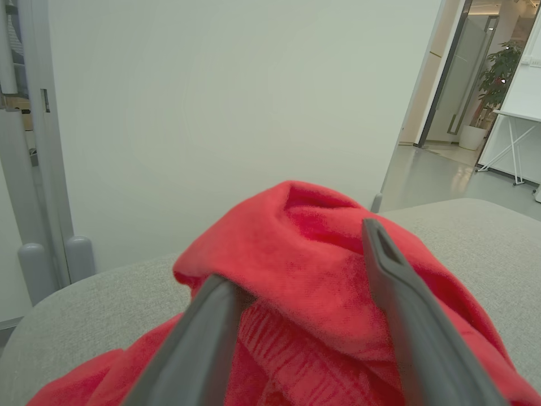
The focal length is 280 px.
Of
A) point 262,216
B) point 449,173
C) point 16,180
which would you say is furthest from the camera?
point 449,173

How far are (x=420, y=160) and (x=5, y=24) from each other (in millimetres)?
3347

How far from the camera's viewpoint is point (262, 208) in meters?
0.105

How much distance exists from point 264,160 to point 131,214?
1.029ft

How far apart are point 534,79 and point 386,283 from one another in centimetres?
373.1

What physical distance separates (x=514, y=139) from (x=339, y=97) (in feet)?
10.090

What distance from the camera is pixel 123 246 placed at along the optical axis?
609 mm

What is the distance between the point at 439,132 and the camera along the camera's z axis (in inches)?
151.47

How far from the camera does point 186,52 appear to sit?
0.514m

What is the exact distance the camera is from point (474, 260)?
1.346ft

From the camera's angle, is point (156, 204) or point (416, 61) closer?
point (156, 204)

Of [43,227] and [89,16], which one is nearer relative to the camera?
[89,16]

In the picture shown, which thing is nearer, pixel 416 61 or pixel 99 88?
pixel 99 88

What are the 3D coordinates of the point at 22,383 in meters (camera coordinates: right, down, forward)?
(-0.190, 0.138, 0.222)

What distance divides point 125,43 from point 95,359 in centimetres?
46.7

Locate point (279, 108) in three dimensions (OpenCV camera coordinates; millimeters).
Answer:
(22, -225, 661)

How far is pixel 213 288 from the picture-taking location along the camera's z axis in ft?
0.266

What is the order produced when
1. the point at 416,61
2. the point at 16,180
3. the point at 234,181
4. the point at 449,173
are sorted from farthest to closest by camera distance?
the point at 449,173 → the point at 416,61 → the point at 234,181 → the point at 16,180

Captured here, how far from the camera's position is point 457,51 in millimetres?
3289

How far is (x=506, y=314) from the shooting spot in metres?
0.304

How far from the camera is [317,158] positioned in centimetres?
79.4

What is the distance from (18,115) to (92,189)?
153 mm

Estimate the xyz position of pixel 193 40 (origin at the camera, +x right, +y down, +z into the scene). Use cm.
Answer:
(-13.8, -29.2, 51.1)
